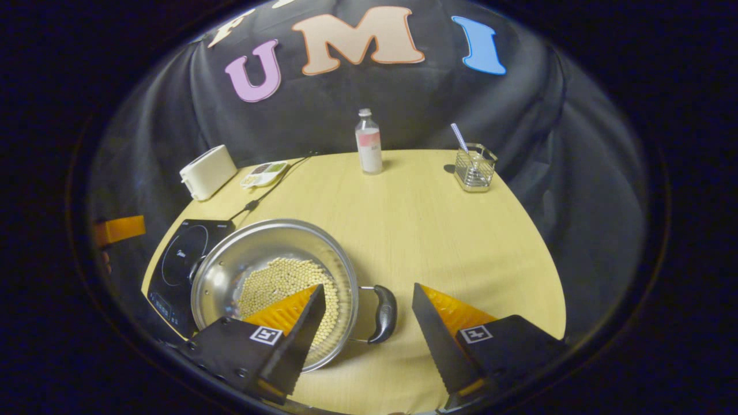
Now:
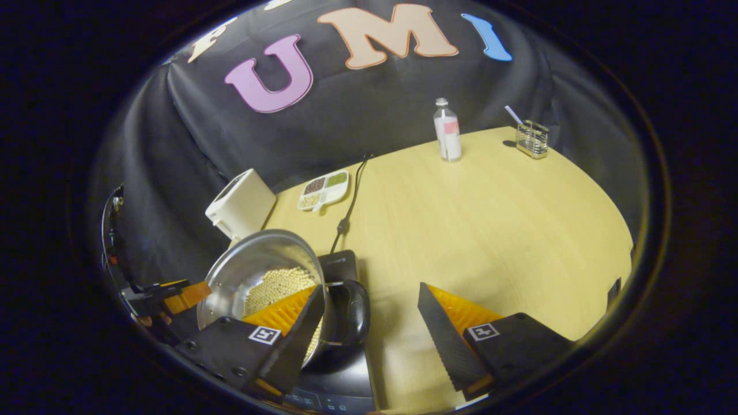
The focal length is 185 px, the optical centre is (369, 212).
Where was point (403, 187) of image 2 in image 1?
[308, 186]
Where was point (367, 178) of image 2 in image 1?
[296, 173]
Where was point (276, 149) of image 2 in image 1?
[248, 132]
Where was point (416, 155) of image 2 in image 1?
[348, 160]
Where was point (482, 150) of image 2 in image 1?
[411, 168]
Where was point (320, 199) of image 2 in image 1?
[255, 181]
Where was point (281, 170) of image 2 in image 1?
[249, 150]
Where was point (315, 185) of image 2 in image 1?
[261, 169]
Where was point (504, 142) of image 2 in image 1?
[445, 166]
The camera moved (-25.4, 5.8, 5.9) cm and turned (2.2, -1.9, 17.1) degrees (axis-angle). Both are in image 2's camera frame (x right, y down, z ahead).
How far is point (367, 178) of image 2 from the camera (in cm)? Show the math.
Match in image 1: (296, 173)
Lens distortion: too large to triangulate
Depth by eye ≈ 52.9 cm
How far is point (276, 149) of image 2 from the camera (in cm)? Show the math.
Match in image 1: (248, 132)
Lens distortion: too large to triangulate
Depth by eye ≈ 56.5 cm
